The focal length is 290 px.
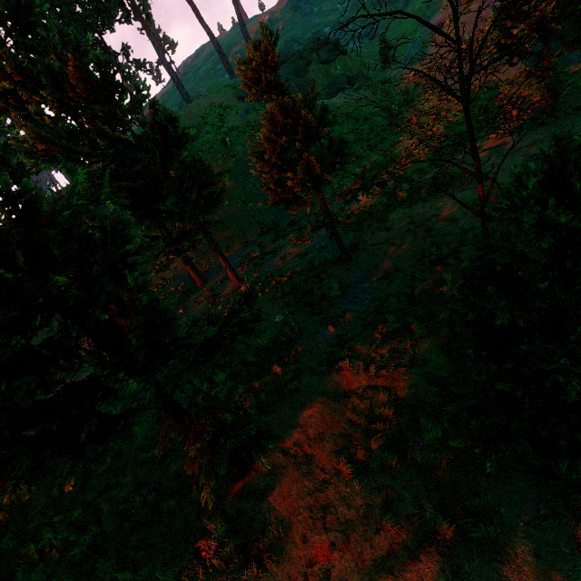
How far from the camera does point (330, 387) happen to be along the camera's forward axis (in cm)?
545

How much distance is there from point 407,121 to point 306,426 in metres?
17.4

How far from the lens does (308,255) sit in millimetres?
11453

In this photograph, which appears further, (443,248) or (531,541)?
(443,248)

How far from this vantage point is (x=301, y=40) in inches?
1725

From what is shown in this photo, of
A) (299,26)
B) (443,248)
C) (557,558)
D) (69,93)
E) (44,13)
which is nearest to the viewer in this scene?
(557,558)

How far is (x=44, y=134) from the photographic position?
9789 mm

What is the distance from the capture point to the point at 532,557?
2918mm

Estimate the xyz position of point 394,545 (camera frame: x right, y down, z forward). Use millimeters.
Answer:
(1229, 3010, 3434)

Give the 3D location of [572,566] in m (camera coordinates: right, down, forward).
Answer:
(2.69, 2.64, 2.78)

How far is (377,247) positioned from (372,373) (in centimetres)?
514

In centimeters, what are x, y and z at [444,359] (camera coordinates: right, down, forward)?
(266, 119, 503)

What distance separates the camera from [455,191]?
998 centimetres

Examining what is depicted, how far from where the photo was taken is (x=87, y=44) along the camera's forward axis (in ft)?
33.4

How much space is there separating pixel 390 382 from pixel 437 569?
2.41m

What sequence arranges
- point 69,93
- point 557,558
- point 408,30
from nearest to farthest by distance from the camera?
point 557,558 < point 69,93 < point 408,30

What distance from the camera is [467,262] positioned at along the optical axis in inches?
256

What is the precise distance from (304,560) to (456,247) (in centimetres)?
691

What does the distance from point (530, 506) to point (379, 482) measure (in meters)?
1.64

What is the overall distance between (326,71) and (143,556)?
40853mm

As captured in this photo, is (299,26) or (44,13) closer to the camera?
(44,13)

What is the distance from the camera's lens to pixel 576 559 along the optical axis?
9.18 ft

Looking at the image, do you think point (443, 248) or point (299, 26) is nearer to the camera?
point (443, 248)
